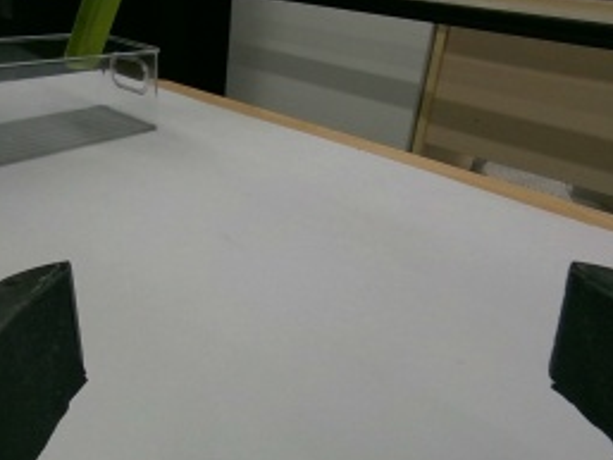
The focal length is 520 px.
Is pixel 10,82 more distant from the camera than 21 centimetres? Yep
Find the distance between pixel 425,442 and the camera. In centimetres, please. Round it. 20 centimetres
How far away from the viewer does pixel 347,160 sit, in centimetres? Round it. 47 centimetres
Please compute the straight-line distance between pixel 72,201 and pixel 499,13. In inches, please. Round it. 39 inches
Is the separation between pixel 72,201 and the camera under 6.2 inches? Nope
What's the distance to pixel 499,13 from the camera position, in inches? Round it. 42 inches
